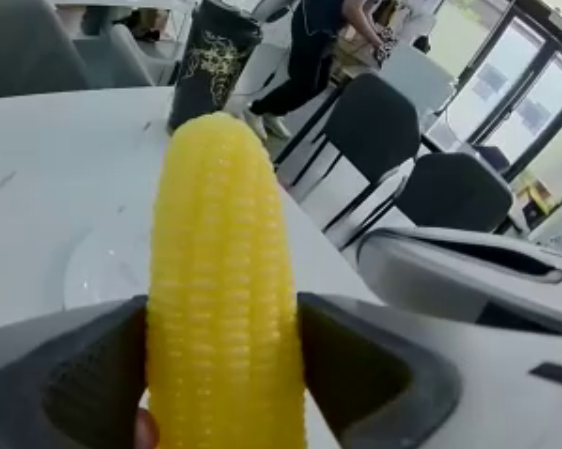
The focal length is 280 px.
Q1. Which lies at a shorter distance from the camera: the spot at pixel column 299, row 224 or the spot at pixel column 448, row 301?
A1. The spot at pixel column 448, row 301

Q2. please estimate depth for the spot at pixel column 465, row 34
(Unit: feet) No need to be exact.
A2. About 11 feet

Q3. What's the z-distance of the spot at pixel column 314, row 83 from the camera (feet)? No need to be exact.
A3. About 5 feet

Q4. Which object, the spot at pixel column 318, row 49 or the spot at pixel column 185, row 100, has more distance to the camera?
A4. The spot at pixel column 318, row 49

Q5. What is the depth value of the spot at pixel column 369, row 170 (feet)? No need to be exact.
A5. About 4 feet

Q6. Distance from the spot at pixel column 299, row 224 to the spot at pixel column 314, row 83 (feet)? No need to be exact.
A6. About 5 feet

